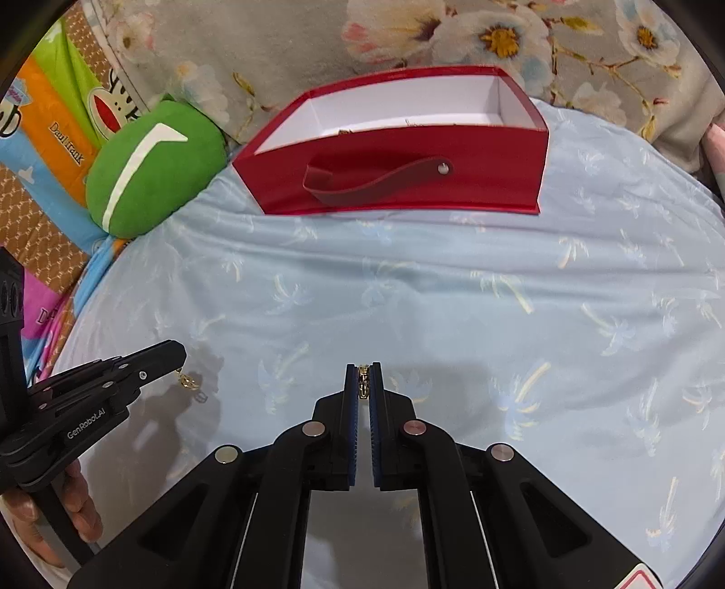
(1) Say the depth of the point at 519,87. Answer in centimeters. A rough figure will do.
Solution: about 21 centimeters
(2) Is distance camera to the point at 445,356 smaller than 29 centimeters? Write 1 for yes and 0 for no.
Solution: 1
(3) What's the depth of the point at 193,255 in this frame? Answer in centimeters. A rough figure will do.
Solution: about 32 centimeters
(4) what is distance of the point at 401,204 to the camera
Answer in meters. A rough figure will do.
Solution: about 0.27 meters
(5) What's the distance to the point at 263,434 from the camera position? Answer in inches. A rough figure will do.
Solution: about 6 inches
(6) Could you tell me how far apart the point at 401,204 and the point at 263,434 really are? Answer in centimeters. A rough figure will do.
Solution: about 24 centimeters
